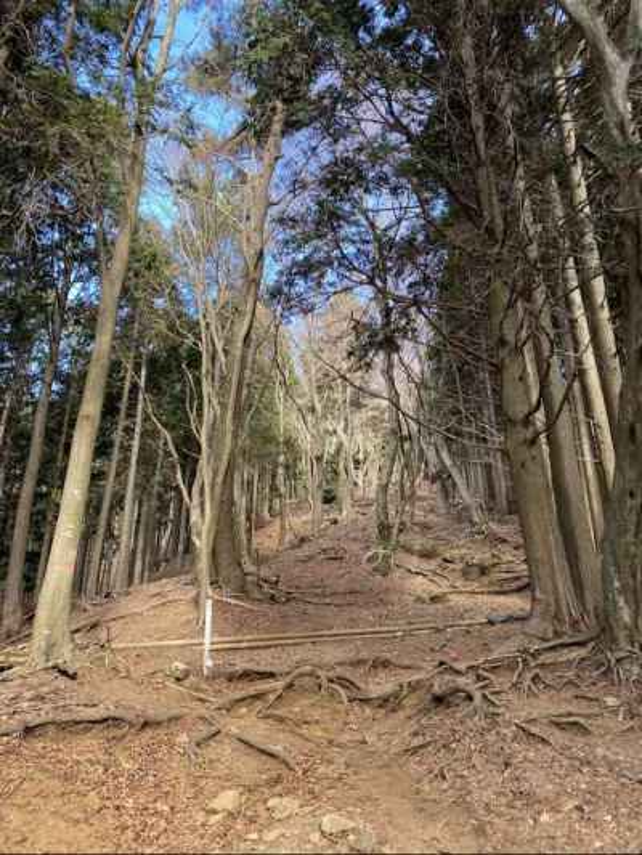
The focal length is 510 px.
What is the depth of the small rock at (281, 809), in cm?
293.3
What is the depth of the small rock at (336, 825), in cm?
259.6
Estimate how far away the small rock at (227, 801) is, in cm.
300.8
